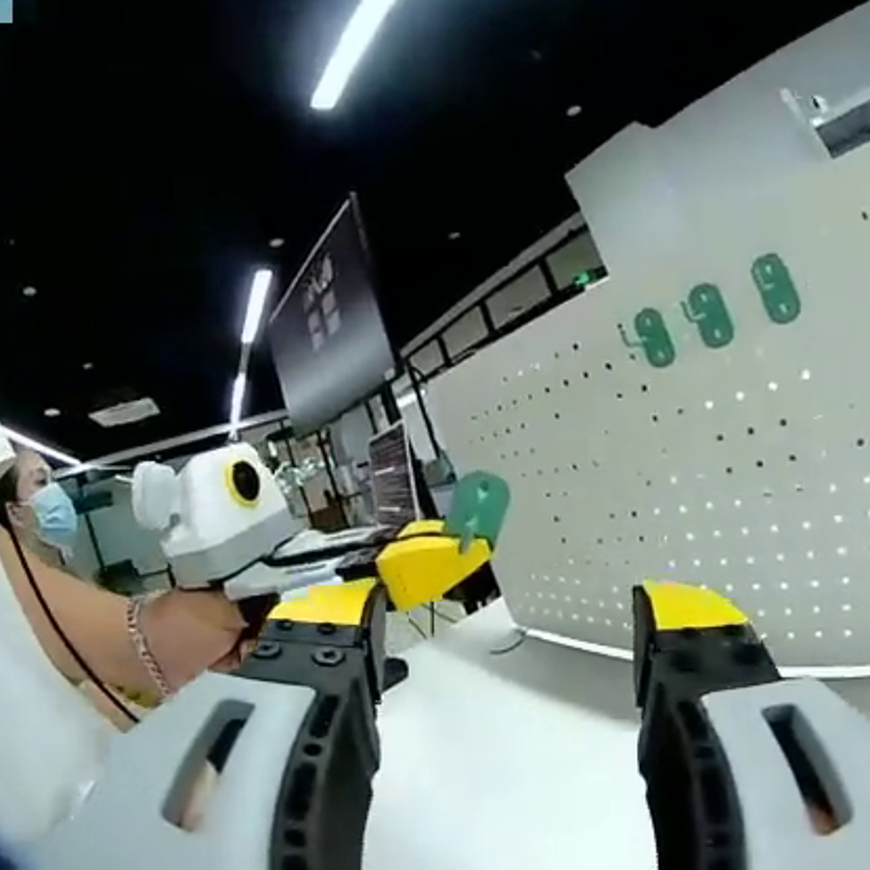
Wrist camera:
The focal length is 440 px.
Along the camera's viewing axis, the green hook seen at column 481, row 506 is 18.6 cm out.
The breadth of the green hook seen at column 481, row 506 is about 2.5 cm.
